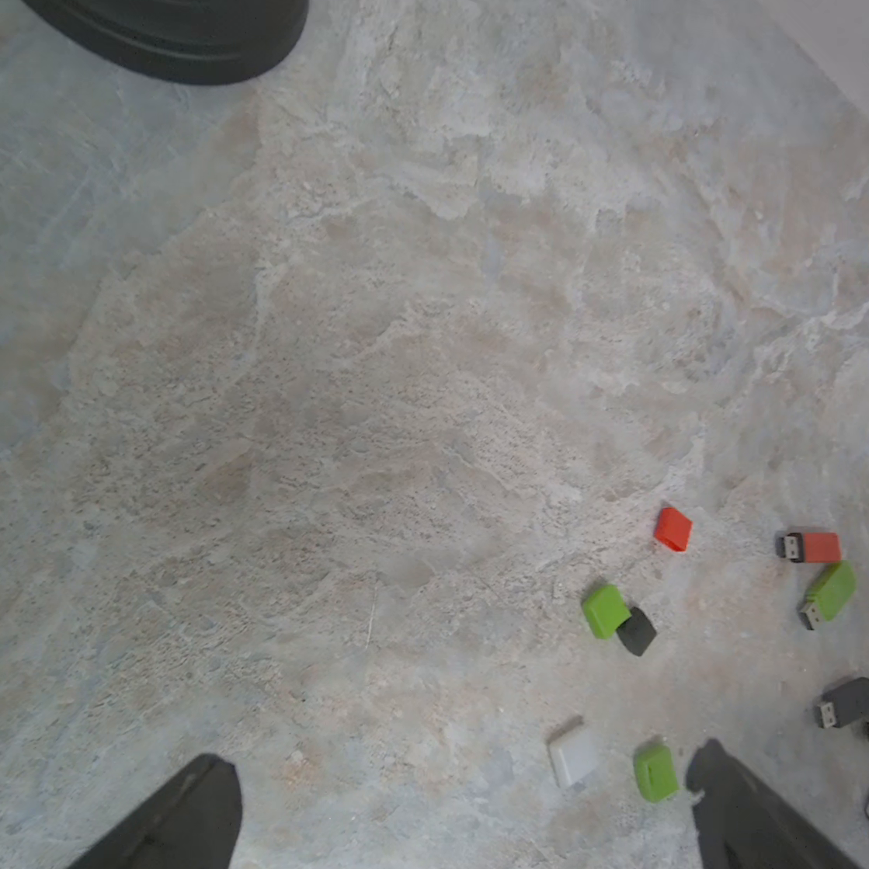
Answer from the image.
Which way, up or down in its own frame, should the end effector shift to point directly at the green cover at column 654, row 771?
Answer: down
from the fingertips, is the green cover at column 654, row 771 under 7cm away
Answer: nope
